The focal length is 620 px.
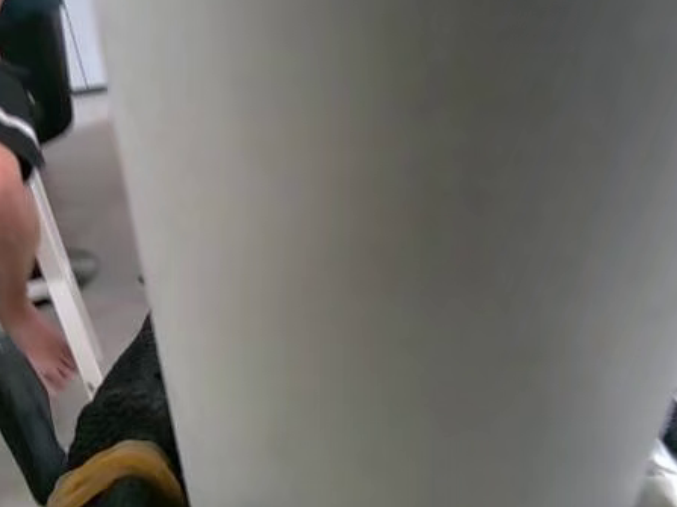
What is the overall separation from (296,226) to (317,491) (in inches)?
1.11

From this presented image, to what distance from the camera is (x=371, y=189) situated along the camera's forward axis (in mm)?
46

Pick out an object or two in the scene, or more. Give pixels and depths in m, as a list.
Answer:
- held leg (423,224): 0.046 m

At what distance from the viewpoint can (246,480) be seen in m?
0.063

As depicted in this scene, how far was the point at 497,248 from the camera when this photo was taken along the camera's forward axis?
0.048 meters

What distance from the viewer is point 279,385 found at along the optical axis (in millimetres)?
55

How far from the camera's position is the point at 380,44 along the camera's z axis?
41 mm

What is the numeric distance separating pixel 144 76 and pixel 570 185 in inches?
1.34

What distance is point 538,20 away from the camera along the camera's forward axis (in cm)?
4.1

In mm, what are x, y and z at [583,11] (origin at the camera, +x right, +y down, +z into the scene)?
(16, -16, 41)

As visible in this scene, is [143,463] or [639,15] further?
[143,463]

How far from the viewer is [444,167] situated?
45 mm

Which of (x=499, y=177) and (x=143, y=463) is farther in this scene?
(x=143, y=463)

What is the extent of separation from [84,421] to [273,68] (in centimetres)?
4.9

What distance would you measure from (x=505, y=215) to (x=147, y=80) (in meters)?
0.030

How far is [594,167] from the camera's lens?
46mm

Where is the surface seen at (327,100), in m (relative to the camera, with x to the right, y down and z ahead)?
(-0.001, -0.011, 0.043)
